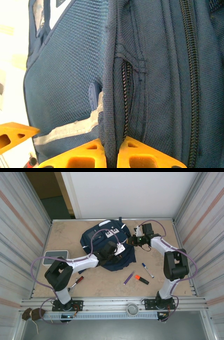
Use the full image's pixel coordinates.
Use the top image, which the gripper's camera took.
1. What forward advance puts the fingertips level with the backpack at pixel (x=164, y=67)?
3.5 centimeters more.
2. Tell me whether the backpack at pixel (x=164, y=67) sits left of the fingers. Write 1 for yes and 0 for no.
0
